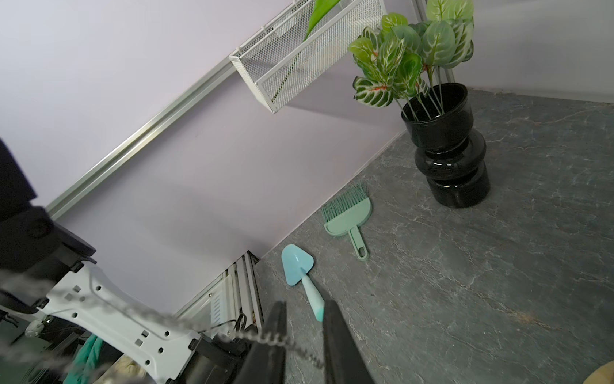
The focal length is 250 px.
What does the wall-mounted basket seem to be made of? It seems to be made of white metal mesh.
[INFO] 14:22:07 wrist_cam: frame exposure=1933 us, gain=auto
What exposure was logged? The logged exposure was 1933 us.
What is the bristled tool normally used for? Sweeping up dust and crumbs
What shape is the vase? It is a stack of rounded sections, with a bulging ring around the middle.
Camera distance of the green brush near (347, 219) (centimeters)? 55.4
